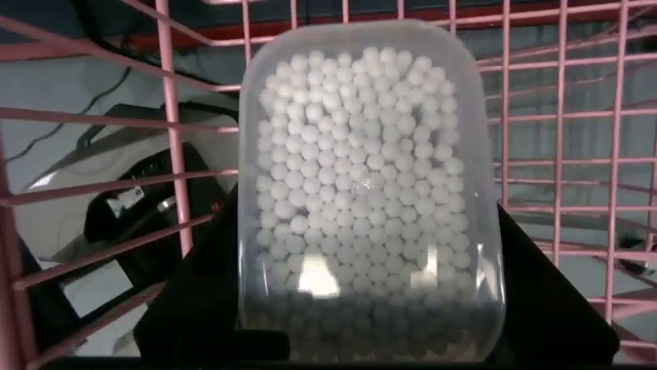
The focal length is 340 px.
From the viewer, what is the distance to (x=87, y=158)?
0.71 metres

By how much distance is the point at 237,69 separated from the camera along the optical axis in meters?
0.83

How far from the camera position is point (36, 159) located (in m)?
0.98

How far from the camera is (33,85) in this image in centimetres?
97.9

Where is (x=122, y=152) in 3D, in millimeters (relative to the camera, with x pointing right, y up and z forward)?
(-425, 67, 703)

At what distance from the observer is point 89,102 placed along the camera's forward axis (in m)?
0.96

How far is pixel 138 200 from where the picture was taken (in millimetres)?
760

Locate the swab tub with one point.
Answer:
(370, 176)

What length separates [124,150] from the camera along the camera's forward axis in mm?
702

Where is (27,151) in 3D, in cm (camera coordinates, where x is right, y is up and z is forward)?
(-87.1, 9.7, 98.1)

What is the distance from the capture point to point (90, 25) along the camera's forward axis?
0.81 metres
